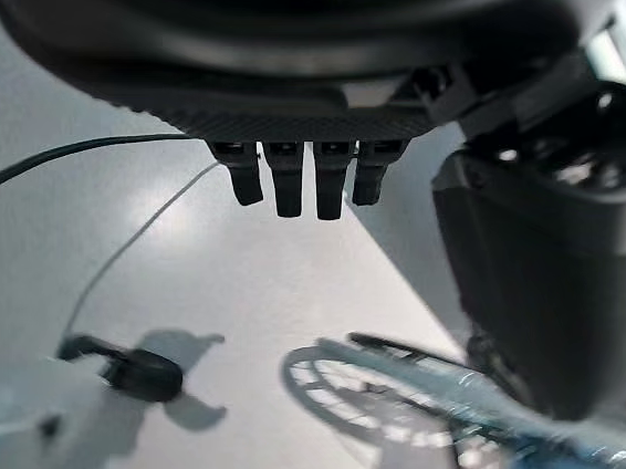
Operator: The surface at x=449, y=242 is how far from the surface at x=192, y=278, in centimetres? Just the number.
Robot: 57.7
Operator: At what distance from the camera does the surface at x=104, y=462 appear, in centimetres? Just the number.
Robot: 48.5
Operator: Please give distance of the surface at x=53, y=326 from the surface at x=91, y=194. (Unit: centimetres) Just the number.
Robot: 21.6
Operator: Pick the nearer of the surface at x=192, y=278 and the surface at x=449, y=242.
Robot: surface at x=449, y=242
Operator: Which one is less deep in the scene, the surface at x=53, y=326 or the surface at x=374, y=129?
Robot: surface at x=374, y=129
